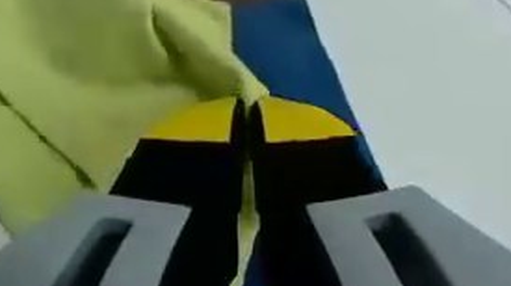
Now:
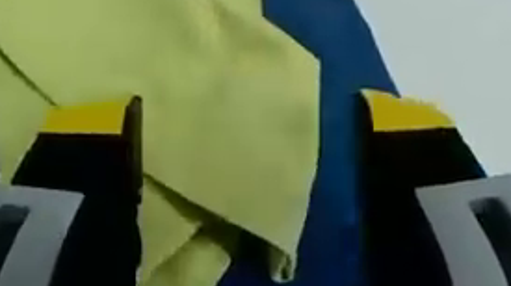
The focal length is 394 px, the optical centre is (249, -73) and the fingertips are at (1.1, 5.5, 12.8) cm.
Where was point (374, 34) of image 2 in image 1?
[339, 75]
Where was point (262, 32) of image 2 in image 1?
[230, 68]
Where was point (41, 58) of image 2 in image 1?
[20, 83]
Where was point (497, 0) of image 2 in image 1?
[461, 41]
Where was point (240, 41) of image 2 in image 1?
[208, 76]
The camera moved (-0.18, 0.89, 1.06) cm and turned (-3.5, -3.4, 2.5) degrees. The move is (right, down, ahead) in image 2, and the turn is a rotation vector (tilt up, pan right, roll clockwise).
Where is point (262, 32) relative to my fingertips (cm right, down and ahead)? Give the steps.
Match in image 1: (230, 68)
Lens distortion: too large to triangulate
Depth by eye ≈ 15.9 cm
Right of the camera ≈ 0.6 cm
Down from the camera ≈ 4.4 cm
From the fingertips = (right, down, depth) − fingertips = (0.6, 4.4, 15.9) − (1.1, 5.5, 12.8) = (-0.5, -1.1, 3.1) cm
Would closing now pinch that exact spot? no
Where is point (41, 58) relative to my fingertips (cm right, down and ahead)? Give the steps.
Match in image 1: (20, 83)
Lens distortion: too large to triangulate
Depth by eye ≈ 14.6 cm
Right of the camera ≈ -8.9 cm
Down from the camera ≈ 5.7 cm
From the fingertips = (right, down, depth) − fingertips = (-8.9, 5.7, 14.6) − (1.1, 5.5, 12.8) = (-10.0, 0.2, 1.8) cm
Would closing now pinch that exact spot? no
